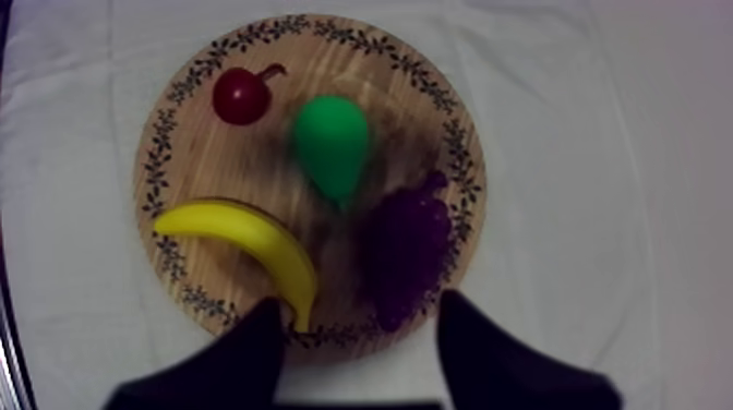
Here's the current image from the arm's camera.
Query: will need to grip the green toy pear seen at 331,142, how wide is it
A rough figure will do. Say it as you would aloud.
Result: six centimetres
